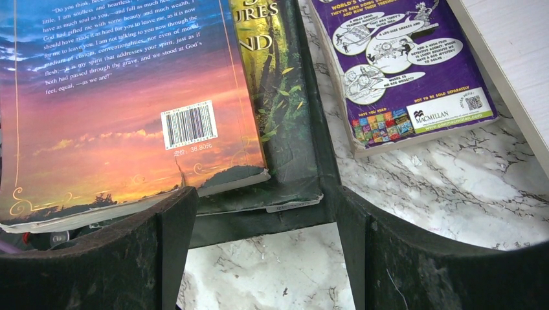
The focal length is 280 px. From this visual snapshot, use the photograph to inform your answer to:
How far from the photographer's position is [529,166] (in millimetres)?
249

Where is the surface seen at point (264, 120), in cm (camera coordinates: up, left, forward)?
(2.3, 0.8, 17.9)

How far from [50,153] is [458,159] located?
31.9cm

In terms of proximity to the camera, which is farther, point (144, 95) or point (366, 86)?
point (366, 86)

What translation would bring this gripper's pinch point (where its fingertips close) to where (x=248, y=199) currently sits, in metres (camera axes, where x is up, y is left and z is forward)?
(-0.008, 0.010, 0.023)

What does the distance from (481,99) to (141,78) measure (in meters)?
0.28

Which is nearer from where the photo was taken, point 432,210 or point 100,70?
point 100,70

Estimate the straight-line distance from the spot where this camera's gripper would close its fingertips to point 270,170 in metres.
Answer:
0.03

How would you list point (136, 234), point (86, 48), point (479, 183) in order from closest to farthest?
1. point (136, 234)
2. point (86, 48)
3. point (479, 183)

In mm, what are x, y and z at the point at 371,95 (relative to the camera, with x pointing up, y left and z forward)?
(59, -92, 271)

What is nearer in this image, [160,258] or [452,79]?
[160,258]

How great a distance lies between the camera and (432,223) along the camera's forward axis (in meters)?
0.26

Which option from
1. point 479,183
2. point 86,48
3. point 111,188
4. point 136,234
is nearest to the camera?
point 136,234

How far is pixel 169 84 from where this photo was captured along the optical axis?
16.1cm

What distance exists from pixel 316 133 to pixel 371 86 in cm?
12.6

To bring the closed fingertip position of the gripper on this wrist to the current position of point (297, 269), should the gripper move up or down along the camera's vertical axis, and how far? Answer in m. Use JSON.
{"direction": "down", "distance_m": 0.095}

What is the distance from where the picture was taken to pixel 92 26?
0.17 meters

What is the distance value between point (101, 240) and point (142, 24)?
14.8cm

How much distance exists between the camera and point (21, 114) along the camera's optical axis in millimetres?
161

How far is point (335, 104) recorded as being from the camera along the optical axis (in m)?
0.30

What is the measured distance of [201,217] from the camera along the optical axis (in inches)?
7.17

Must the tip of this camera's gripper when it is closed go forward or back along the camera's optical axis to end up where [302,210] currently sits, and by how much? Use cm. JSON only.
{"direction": "forward", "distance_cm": 3.1}

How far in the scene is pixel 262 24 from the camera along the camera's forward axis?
0.639ft

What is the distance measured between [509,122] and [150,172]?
1.007ft

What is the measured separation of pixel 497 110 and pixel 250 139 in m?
0.25

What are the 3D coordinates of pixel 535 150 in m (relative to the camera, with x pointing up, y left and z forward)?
(0.005, -0.193, 0.207)

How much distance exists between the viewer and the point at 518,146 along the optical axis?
25.4 centimetres
